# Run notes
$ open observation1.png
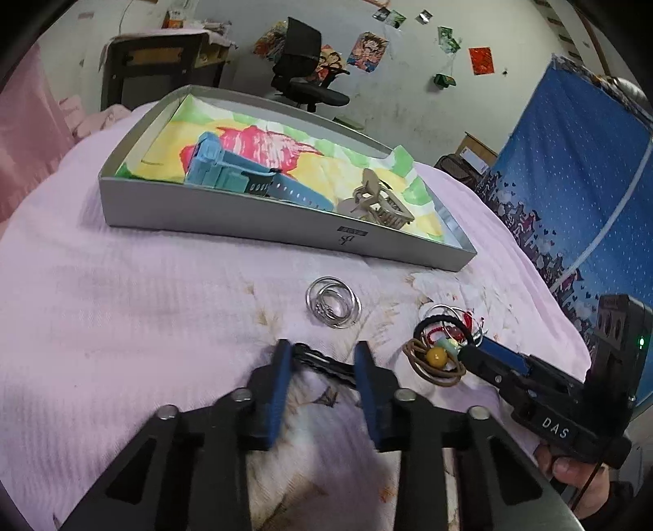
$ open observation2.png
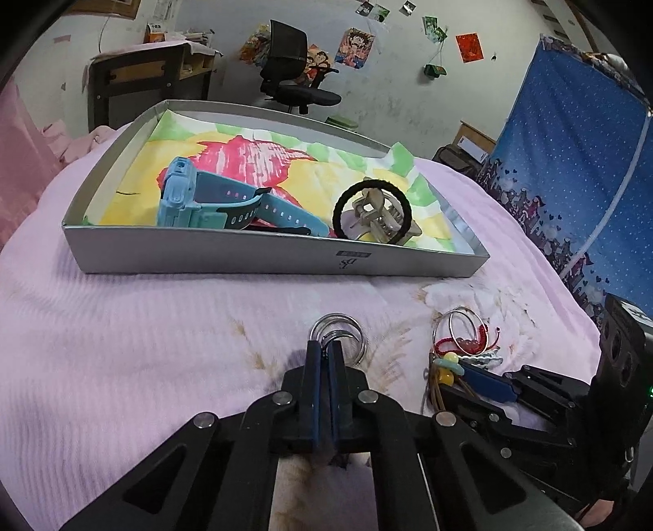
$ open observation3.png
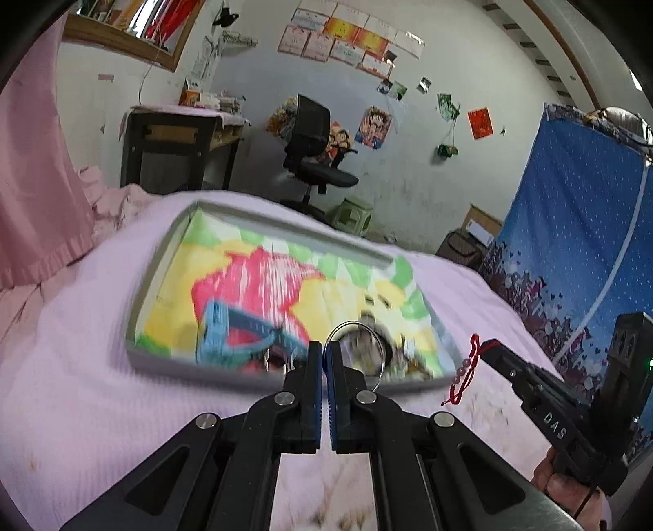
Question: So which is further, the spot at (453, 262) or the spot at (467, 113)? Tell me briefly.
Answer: I'd go with the spot at (467, 113).

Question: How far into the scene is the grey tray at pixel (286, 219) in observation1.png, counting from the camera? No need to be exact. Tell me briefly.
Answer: It's roughly 15 cm from the lens.

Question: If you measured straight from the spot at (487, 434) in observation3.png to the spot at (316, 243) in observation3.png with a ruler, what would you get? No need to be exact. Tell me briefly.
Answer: My estimate is 36 cm.

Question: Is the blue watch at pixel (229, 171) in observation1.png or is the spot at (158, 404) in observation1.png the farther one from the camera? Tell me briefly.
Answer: Farther: the blue watch at pixel (229, 171) in observation1.png

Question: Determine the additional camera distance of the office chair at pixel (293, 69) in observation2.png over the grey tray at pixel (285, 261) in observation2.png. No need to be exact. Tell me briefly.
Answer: 112 cm, approximately.

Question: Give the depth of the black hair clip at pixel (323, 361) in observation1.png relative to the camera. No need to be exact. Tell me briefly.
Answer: Close to 11 cm.

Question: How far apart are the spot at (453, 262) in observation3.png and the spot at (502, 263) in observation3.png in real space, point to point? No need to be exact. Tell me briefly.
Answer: Somewhere around 33 cm.

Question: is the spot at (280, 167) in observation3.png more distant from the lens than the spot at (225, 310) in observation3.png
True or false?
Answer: true

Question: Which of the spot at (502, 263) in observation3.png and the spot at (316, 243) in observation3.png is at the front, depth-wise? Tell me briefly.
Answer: It looks like the spot at (316, 243) in observation3.png is nearer.

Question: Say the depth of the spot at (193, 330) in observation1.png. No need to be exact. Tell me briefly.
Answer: 9 cm, roughly.

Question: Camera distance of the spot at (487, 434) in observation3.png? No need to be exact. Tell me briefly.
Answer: Around 21 cm.

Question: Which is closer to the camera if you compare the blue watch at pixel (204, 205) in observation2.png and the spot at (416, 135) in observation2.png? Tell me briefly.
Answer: Going with the blue watch at pixel (204, 205) in observation2.png.

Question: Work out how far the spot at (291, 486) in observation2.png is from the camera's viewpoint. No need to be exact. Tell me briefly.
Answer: Around 6 cm.

